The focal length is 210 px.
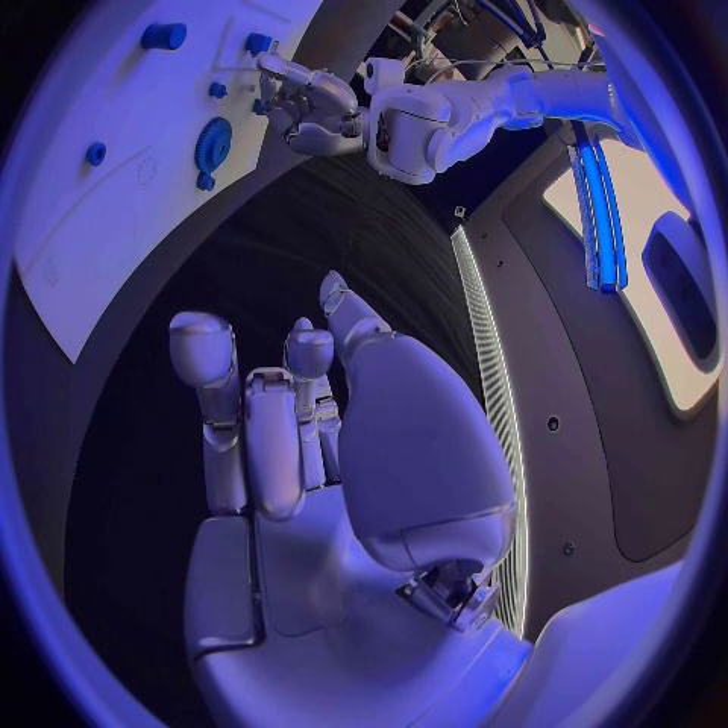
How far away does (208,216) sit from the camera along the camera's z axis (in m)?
0.26

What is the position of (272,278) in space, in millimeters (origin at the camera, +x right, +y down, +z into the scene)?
(-331, -263, 721)

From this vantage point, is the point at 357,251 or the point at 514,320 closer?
the point at 357,251

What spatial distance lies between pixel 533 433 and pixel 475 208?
2795 mm

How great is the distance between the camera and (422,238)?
1.86 meters

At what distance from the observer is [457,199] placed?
2.49 meters

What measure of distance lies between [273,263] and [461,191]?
3012mm

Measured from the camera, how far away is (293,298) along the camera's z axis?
0.75 metres

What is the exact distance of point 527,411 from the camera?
1.05 metres

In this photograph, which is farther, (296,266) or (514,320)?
(514,320)

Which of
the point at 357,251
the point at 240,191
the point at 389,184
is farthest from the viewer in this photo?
the point at 389,184

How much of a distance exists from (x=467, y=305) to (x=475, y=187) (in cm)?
170.5

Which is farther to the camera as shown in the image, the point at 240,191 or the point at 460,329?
the point at 460,329

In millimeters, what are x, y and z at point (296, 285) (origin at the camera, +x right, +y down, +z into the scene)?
(-247, -249, 775)

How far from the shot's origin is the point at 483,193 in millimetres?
2272

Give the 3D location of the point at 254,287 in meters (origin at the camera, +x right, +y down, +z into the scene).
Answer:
(-0.376, -0.220, 0.663)

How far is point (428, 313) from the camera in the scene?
131.5 centimetres

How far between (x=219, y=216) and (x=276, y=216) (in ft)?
2.19

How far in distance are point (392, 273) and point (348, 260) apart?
0.34 metres

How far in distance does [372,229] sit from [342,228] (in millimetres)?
301

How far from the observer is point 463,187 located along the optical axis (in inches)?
91.65

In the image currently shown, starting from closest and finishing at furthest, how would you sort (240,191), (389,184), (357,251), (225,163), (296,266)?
(225,163)
(240,191)
(296,266)
(357,251)
(389,184)

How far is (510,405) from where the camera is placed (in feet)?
3.83
